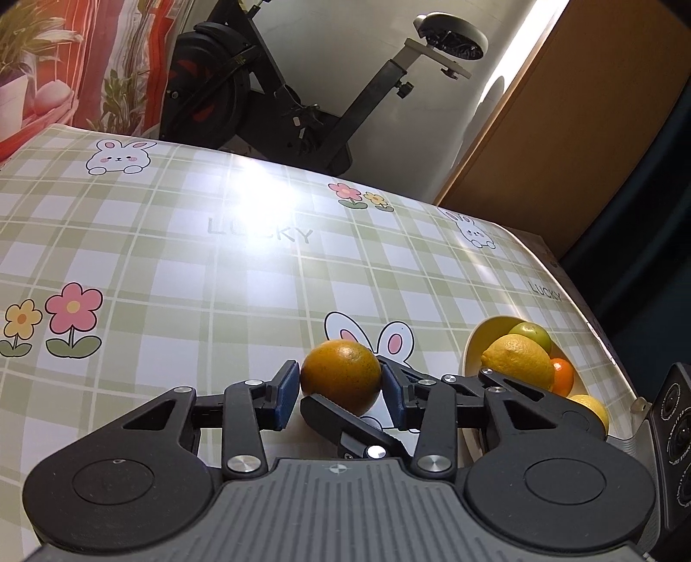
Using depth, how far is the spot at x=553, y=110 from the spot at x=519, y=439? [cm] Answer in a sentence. The spot at x=519, y=439 lies at a distance from the spot at x=553, y=110 of about 63.2 centimeters.
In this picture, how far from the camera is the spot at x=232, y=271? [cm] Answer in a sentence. Seen from the camera, the spot at x=232, y=271 lies at a depth of 22.0 centimeters.
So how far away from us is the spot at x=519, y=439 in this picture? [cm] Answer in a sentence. From the viewpoint of this photo, the spot at x=519, y=439 is 6.2 centimeters away.
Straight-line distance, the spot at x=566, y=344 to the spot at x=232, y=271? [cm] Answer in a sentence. The direct distance between the spot at x=566, y=344 and the spot at x=232, y=271 works out to 40.5 centimeters.
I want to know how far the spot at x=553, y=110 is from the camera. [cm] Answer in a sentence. The spot at x=553, y=110 lies at roughly 43.0 centimeters from the camera.
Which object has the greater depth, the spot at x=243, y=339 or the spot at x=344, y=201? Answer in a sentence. Seen from the camera, of the spot at x=243, y=339 and the spot at x=344, y=201 the further one is the spot at x=344, y=201.
